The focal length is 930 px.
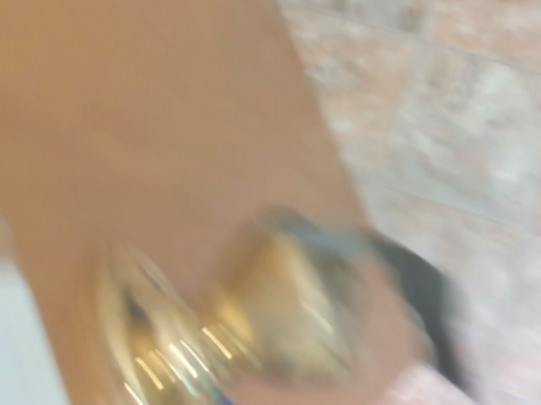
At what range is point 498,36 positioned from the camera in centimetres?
116.5

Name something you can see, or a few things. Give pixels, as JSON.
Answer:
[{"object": "knob", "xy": [266, 310]}]

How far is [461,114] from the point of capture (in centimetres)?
116.6

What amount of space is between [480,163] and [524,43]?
165 mm

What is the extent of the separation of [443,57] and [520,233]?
9.64 inches

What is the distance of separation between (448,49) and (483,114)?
3.78 inches

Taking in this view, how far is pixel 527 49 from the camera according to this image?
45.54 inches

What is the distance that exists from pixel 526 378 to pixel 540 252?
0.152m

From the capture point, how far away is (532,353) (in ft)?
3.697

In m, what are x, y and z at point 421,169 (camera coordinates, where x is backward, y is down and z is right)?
(-1.171, -0.041, 0.192)

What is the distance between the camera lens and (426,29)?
1.184 meters

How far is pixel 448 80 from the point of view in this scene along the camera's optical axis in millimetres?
1173

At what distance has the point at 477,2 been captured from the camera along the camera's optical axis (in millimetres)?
1174

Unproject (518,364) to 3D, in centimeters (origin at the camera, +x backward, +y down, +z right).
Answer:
(-112.9, 19.6, 30.0)

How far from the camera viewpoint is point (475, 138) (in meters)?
1.160
